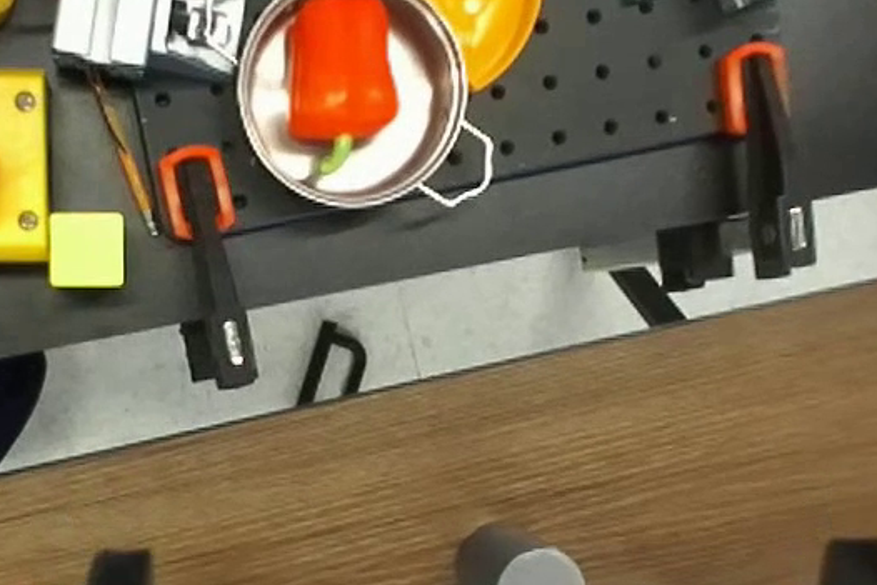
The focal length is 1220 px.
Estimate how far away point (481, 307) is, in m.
1.372
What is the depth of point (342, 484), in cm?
61.4
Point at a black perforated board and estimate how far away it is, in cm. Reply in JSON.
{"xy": [601, 97], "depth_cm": 58.3}
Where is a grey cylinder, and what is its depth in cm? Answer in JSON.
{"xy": [519, 575], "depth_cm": 56.4}
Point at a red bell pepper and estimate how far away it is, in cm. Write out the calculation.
Location: (342, 92)
Edges: (289, 82), (394, 82)
Size in the image = 394 − 289 = 105 px
Real size ≈ 4.6 cm
Distance = focal length × real size / size in the image = 1220 × 4.6 / 105 = 53.4 cm
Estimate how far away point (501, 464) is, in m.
0.622
